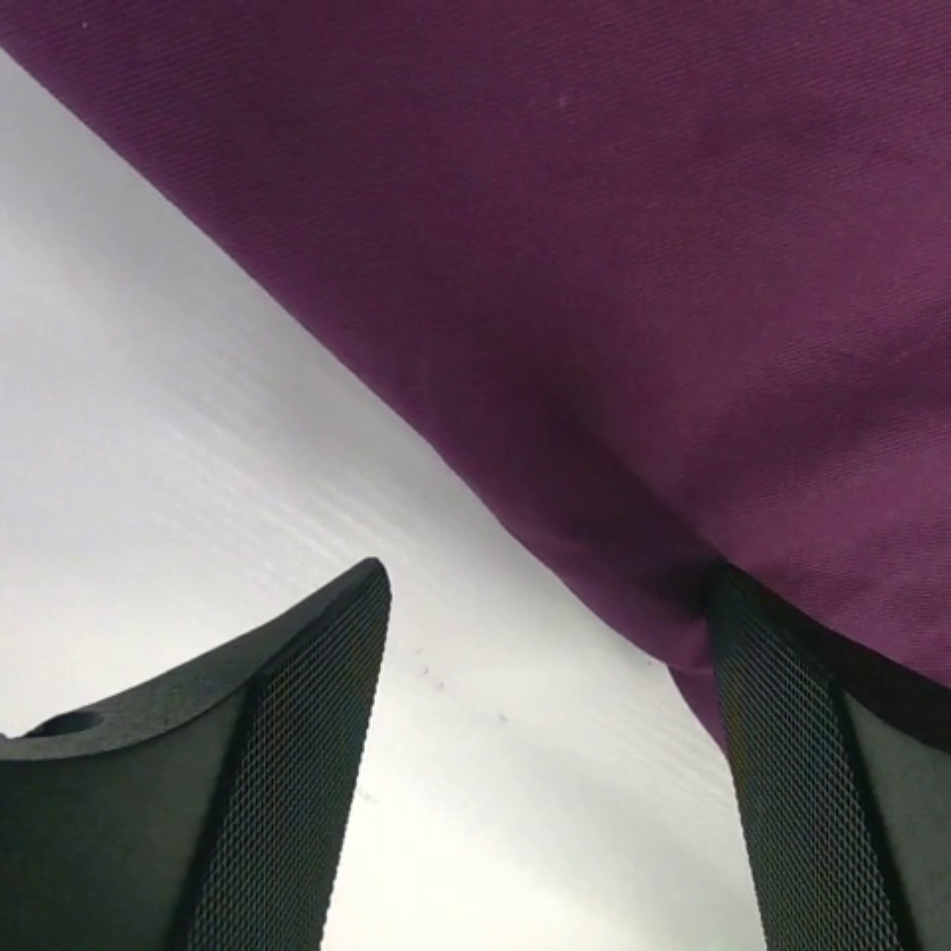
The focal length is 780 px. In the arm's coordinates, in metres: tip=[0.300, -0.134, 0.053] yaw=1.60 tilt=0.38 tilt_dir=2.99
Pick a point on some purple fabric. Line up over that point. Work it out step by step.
Purple fabric: at (787, 292)
Spot straight below the gripper: (545, 579)
Error right in the image ~ 0.038 m
Error up in the image ~ 0.057 m
Image right, in the arm's axes = (cos(yaw), sin(yaw)) = (cos(1.60), sin(1.60)) = (-0.029, 1.000)
Image up, in the arm's axes = (-sin(yaw), cos(yaw)) = (-1.000, -0.029)
Move = error right * image right + error up * image up = 0.038 * (-0.029, 1.000) + 0.057 * (-1.000, -0.029) = (-0.058, 0.036) m
Target = tip + move = (0.300, -0.134) + (-0.058, 0.036) = (0.242, -0.098) m
Length of the move = sqrt((-0.058)**2 + 0.036**2) = 0.068 m
Lined up to begin with (within 0.02 m)? 0.068 >= 0.02, so no
